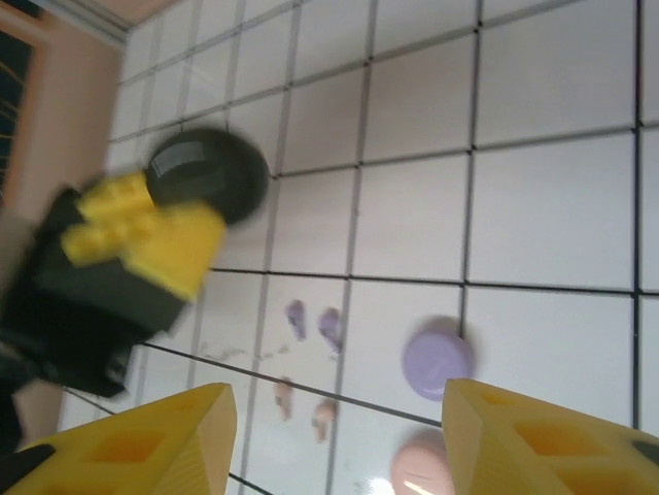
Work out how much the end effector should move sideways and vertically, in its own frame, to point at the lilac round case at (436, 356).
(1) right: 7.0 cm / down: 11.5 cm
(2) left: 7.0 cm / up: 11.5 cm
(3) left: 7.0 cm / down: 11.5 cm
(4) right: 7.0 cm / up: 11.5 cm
(1) right: 7.0 cm / down: 11.5 cm

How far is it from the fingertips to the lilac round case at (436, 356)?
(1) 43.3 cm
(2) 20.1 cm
(2) 20.1 cm

